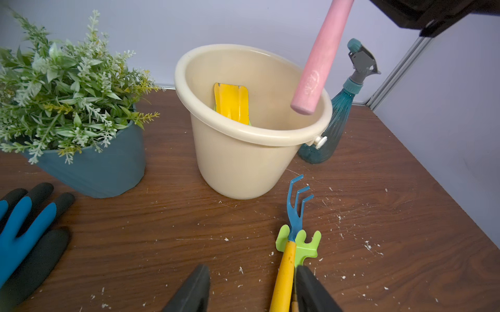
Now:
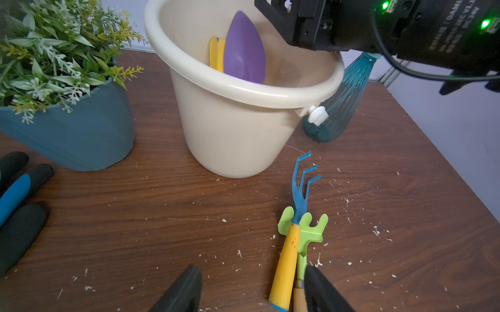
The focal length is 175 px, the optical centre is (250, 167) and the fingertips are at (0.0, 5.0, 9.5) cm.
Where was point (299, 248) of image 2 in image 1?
[295, 264]
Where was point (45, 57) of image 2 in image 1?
[84, 110]
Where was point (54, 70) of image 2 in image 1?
[89, 119]
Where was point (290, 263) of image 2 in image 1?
[287, 278]
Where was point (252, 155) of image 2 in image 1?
[256, 181]
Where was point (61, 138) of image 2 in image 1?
[88, 171]
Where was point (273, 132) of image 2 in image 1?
[274, 162]
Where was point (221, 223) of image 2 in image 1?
[224, 242]
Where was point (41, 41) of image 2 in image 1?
[83, 100]
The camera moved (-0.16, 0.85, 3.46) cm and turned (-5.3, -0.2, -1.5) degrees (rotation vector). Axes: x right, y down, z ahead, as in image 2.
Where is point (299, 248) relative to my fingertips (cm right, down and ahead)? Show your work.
Match in image 1: (295, 264)
Lens distortion: small
Without the rotation = (295, 264) rotated by (5.3, 0.2, 1.5) degrees = (291, 245)
Shift in x = 291 − 299 = -8 px, too small to triangulate
Depth by eye ≈ 26.1 cm
Right of the camera ≈ 7.4 cm
Down from the camera ≈ 11.3 cm
Offset = (right, down, depth) − fingertips = (7.4, 11.3, 26.1) − (0.0, 5.0, 9.5) = (7.4, 6.3, 16.6) cm
Would the fingertips close on that exact spot? no
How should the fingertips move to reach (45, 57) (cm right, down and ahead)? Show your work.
Match in image 1: (84, 110)
Lens distortion: small
Without the rotation = (84, 110) rotated by (5.3, 0.2, 1.5) degrees = (81, 87)
Shift in x = 81 − 45 = 36 px
Pixels from centre = 81 − 250 = -169 px
Depth = (focal length × move right − pixels from centre × move ahead) ÷ shift = (175 × (-0.16) − (-169) × 3.46) ÷ 36 = (-28 − (-584.74)) ÷ 36 = 556.74 ÷ 36 = 15.5 cm
Right of the camera ≈ -18.1 cm
Down from the camera ≈ -9.2 cm
Offset = (right, down, depth) − fingertips = (-18.1, -9.2, 15.5) − (0.0, 5.0, 9.5) = (-18.1, -14.2, 6.0) cm
Would the fingertips close on that exact spot? no
